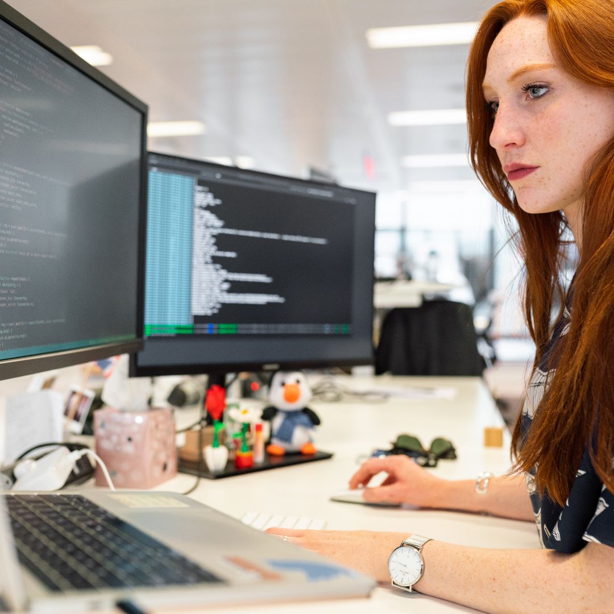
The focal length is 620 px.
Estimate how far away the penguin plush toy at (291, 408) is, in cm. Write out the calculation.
Edges: (291, 371), (291, 453)
Actual span ≈ 15.9 cm
Apparent span = 453 - 371 = 82 px
Depth = focal length × actual span / apparent span = 620 × 15.9 / 82 = 120.2 cm
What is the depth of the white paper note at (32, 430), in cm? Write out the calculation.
Edges: (14, 395), (14, 460)
Actual span ≈ 10.8 cm
Apparent span = 460 - 395 = 65 px
Depth = focal length × actual span / apparent span = 620 × 10.8 / 65 = 103.0 cm
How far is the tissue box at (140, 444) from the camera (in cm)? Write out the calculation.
Edges: (94, 448), (176, 448)
Actual span ≈ 12.5 cm
Apparent span = 176 - 94 = 82 px
Depth = focal length × actual span / apparent span = 620 × 12.5 / 82 = 94.5 cm
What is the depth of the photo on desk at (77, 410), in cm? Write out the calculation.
Edges: (84, 388), (69, 432)
Actual span ≈ 9.1 cm
Apparent span = √((84 - 69)² + (432 - 388)²) = 46 px
Depth = focal length × actual span / apparent span = 620 × 9.1 / 46 = 122.7 cm
